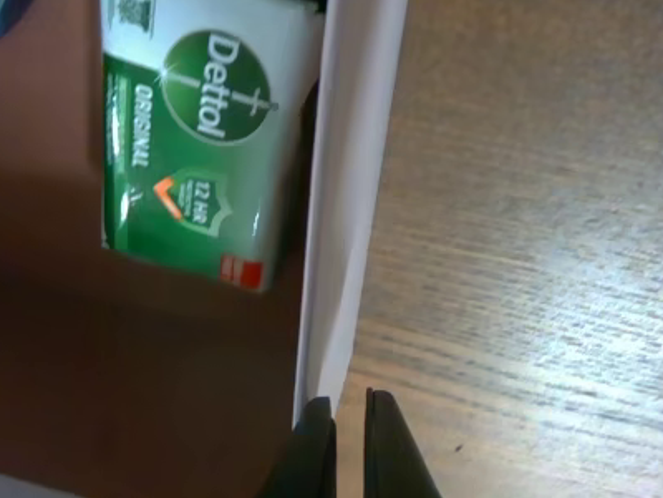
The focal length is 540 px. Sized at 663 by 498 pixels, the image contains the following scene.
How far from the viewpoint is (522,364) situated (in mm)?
196

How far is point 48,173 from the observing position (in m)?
0.196

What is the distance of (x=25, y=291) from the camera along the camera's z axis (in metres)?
0.219

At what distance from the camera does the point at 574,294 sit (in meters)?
0.176

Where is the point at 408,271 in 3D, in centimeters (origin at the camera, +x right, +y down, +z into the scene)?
(2.6, 0.8, 18.5)

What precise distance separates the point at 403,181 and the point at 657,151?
0.071 m

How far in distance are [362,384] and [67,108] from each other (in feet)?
0.489

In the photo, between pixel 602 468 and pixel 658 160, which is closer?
pixel 658 160

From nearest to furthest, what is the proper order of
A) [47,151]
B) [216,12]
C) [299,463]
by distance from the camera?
[299,463]
[216,12]
[47,151]

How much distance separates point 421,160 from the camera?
16.3 centimetres

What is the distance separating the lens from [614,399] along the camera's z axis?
19.5 centimetres

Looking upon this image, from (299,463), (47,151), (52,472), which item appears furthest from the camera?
(47,151)

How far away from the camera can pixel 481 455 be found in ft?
0.741

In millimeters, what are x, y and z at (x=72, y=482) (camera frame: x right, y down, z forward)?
(-73, 66, 154)

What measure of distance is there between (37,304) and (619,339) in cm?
21.6

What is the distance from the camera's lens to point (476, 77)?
0.147 meters

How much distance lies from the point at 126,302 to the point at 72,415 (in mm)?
56

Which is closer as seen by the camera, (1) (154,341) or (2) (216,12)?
(2) (216,12)

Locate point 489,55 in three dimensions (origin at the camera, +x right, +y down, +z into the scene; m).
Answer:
(0.043, -0.052, 0.143)

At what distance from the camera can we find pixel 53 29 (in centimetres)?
16.6

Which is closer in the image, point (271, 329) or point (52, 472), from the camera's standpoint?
point (52, 472)

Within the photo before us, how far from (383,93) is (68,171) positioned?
12.2 centimetres
